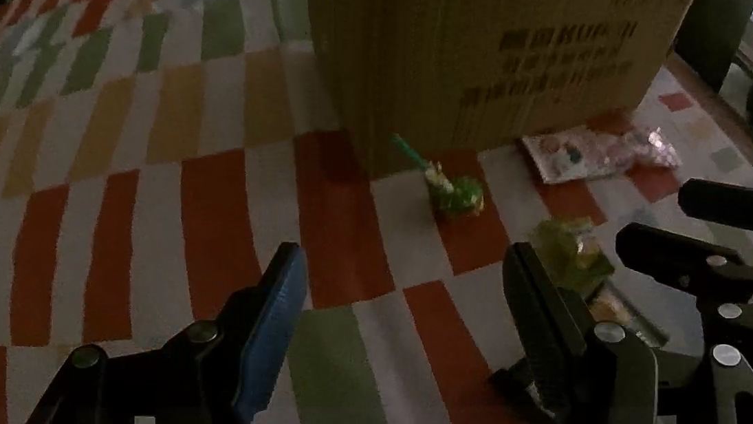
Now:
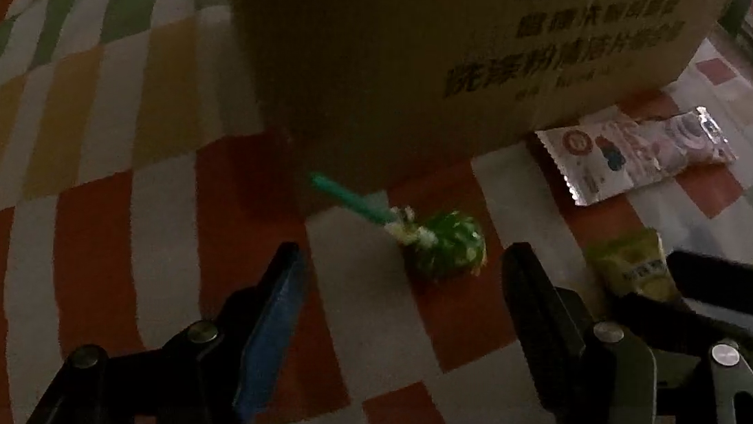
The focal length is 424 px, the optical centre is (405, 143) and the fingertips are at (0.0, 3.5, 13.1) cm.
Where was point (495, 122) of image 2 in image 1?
[492, 125]
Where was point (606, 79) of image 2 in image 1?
[571, 102]
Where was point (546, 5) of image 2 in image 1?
[520, 54]
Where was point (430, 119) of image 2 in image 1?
[451, 119]
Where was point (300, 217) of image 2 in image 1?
[367, 181]
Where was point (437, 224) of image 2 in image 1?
[454, 180]
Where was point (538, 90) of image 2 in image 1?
[520, 106]
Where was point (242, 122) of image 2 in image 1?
[324, 121]
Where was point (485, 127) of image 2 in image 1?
[486, 129]
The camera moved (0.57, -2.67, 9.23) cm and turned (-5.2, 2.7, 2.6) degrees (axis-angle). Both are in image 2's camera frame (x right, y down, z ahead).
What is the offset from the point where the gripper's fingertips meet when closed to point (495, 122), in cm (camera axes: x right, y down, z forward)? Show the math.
In image 1: (492, 125)
Lens distortion: small
With the camera's turn undone = (492, 125) rotated by (5.2, -2.7, -2.6) degrees = (470, 83)
Disparity in y = 83 - 122 = -39 px
Pixels from centre = 83 - 143 = -60 px
Depth = (focal length * move down - pixels from centre * move ahead) / disparity = (424 * (-2.67) - (-60) * 9.23) / (-39) = (-1132.08 - (-553.8)) / (-39) = -578.28 / (-39) = 14.8 cm
Right of the camera = (x - centre x) * depth / focal length = (495 - 405) * 14.8 / 424 = 3.1 cm
Down from the camera = (y - centre y) * depth / focal length = (122 - 143) * 14.8 / 424 = -0.7 cm
From the fingertips = (right, down, depth) - fingertips = (3.1, -0.7, 14.8) - (0.0, 3.5, 13.1) = (3.1, -4.2, 1.7) cm
Between the fingers? no
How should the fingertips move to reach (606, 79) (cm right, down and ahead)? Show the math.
In image 1: (571, 102)
Lens distortion: too large to triangulate
Estimated depth ≈ 17.1 cm
Right of the camera ≈ 8.9 cm
Down from the camera ≈ -2.8 cm
From the fingertips = (right, down, depth) - fingertips = (8.9, -2.8, 17.1) - (0.0, 3.5, 13.1) = (8.9, -6.3, 4.0) cm
Between the fingers? no
